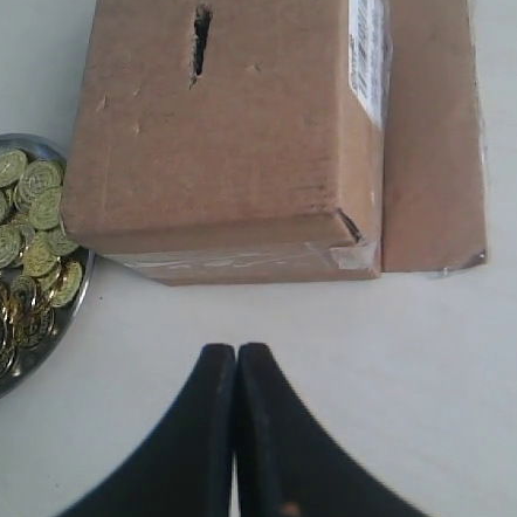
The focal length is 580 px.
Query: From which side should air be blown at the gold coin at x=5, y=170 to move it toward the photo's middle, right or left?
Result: Left.
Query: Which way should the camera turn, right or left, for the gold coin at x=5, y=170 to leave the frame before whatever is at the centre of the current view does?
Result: Right.
